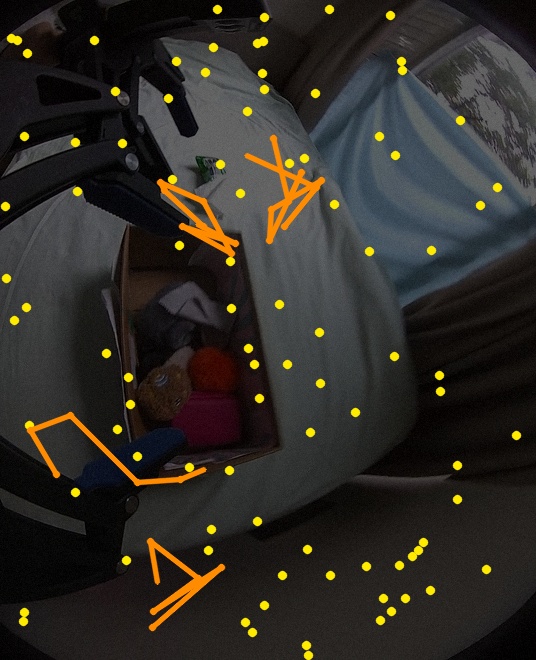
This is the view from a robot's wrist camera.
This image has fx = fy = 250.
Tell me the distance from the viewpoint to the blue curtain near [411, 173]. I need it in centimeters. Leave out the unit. 70.1
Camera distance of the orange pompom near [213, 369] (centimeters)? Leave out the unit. 32.2
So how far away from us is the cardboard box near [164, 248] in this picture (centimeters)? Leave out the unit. 33.9
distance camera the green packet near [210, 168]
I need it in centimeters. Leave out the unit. 48.1
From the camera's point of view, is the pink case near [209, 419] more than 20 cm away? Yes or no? Yes
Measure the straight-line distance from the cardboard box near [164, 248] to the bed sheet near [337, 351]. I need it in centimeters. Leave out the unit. 38.0
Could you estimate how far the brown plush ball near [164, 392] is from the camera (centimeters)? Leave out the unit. 25.7
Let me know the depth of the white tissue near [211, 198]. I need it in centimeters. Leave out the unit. 45.6
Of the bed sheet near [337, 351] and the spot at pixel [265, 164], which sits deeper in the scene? spot at pixel [265, 164]
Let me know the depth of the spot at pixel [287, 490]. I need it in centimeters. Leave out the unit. 35.5
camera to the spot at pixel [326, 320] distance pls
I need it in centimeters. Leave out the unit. 51.7
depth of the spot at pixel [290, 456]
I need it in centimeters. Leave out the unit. 38.2
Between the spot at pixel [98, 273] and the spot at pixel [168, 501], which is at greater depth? spot at pixel [98, 273]
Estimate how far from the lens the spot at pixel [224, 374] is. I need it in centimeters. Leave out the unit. 32.3
